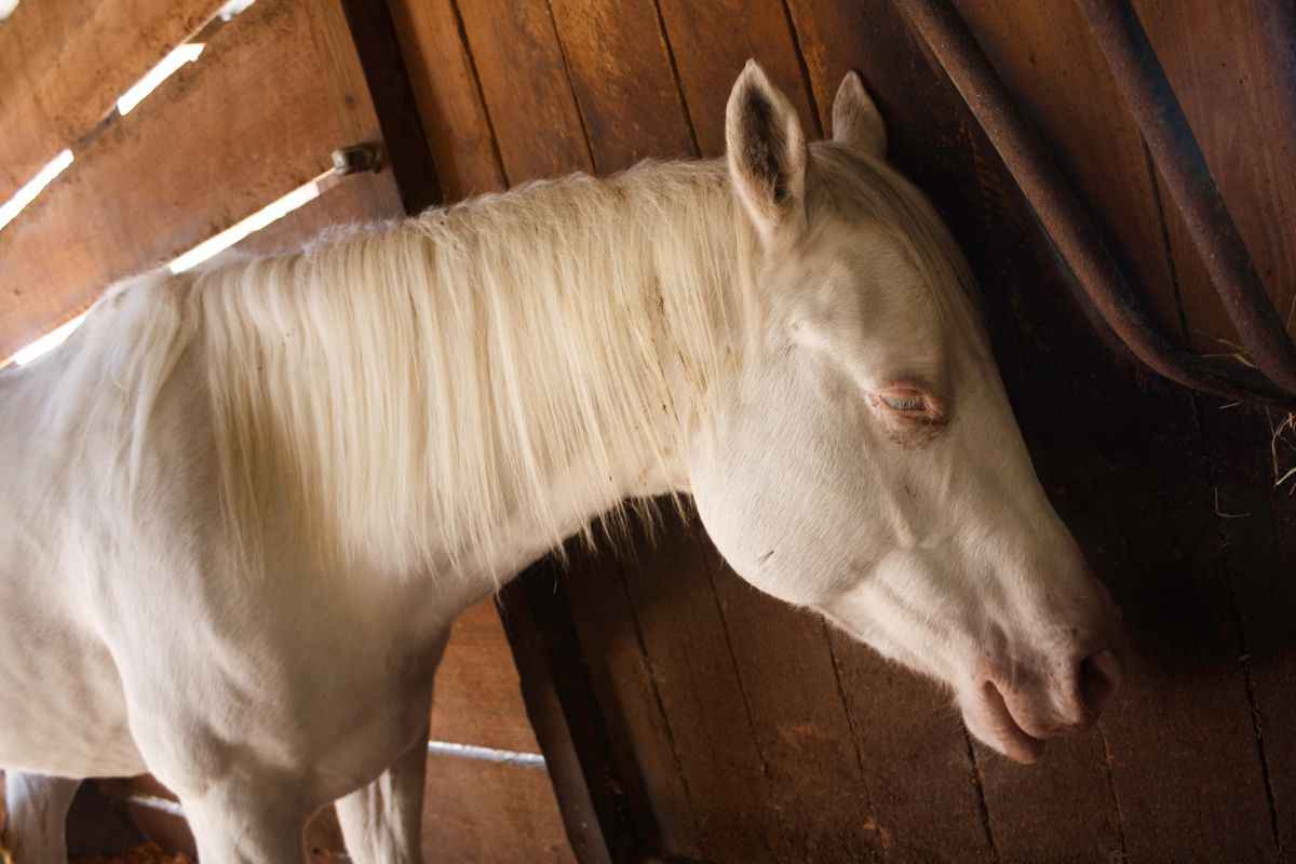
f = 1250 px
is the camera less than 300 cm away from the wooden plank @ x=481, y=687
a) No b) Yes
Answer: b)
Can you tell how far pixel x=212, y=147 is from the camera?
a) 75 cm b) 152 cm
Answer: b)
nearer the camera? pixel x=289, y=43 or pixel x=481, y=439
a) pixel x=289, y=43 b) pixel x=481, y=439
Answer: b)
camera to pixel x=202, y=108 distance pls
a) 77 cm b) 151 cm
Answer: b)
